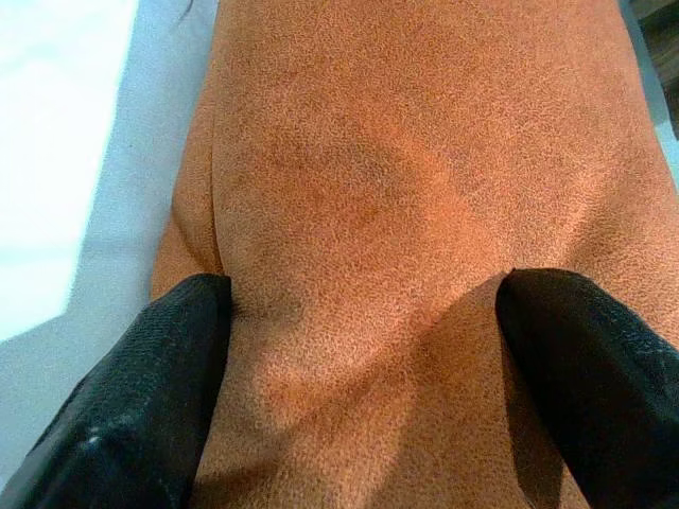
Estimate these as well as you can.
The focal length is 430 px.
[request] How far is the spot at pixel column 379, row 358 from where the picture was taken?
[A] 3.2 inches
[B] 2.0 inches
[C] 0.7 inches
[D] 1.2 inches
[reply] [A]
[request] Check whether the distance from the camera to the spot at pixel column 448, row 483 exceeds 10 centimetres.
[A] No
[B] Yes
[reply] [A]
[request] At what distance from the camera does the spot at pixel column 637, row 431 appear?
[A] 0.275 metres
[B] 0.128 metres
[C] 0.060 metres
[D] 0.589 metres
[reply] [C]
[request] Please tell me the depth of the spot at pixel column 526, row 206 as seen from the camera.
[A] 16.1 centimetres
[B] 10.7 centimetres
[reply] [B]
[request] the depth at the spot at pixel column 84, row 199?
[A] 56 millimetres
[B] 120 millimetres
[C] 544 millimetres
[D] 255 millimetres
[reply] [B]
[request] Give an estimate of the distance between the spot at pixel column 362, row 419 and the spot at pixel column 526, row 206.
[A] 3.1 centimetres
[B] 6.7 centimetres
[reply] [B]
